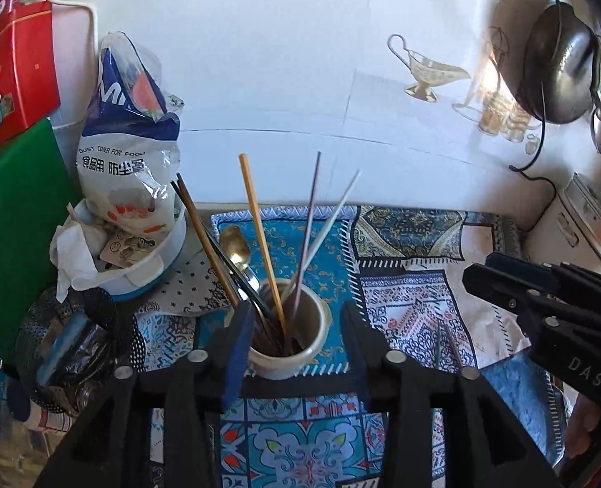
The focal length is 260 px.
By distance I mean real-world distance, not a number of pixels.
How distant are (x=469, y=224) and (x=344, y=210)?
286 millimetres

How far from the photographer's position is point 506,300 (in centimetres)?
10.6

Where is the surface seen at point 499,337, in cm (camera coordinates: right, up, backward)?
(34.8, -16.3, -32.5)

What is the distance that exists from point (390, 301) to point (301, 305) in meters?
0.172

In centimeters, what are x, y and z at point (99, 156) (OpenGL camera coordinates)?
(-21.3, 9.3, -19.7)

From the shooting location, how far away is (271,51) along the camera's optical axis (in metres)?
0.230

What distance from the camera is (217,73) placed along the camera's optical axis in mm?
243

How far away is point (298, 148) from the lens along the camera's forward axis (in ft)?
1.095

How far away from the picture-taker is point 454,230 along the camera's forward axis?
448 millimetres

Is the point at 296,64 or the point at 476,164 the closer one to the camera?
the point at 296,64

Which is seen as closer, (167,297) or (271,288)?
(271,288)

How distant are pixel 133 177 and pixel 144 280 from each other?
109mm

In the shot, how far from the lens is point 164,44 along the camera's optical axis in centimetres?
19.9

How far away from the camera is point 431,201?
1.360ft

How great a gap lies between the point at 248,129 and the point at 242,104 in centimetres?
3.6

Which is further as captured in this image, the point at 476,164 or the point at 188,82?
the point at 476,164

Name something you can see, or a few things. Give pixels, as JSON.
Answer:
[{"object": "utensil-filled cup", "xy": [285, 350]}]

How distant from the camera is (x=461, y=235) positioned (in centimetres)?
45.3
